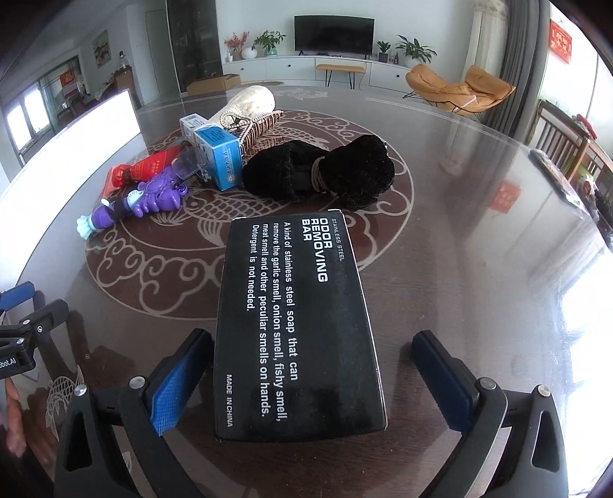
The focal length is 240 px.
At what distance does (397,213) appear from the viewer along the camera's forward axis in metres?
0.168

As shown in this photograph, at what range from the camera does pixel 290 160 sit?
0.151 meters

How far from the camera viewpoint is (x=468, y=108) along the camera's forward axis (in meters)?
1.194

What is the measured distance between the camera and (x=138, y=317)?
4.58 inches

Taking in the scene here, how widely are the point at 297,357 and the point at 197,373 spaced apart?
4.9cm

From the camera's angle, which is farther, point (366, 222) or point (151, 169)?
point (151, 169)

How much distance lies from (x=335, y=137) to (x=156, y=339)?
0.256m

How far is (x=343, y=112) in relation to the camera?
0.311m

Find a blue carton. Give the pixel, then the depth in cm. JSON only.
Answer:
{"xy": [219, 156], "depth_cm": 15.9}

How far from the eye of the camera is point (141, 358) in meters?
0.100

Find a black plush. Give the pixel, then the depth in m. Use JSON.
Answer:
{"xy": [321, 172], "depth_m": 0.157}

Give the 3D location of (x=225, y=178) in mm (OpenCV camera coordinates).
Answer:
(-64, -56, 174)

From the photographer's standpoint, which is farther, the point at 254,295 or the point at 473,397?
the point at 254,295

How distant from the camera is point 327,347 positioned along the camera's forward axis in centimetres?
8.2

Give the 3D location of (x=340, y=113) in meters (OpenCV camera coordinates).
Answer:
(0.048, -0.200, 0.307)

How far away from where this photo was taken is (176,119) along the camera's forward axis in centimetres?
35.2

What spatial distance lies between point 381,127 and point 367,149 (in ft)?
0.591

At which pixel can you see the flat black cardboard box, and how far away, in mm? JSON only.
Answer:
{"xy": [298, 326], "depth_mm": 87}

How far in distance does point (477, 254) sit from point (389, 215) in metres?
0.074

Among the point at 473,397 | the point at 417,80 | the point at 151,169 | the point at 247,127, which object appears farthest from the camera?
the point at 417,80

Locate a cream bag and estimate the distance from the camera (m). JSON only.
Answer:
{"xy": [248, 104], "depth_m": 0.241}
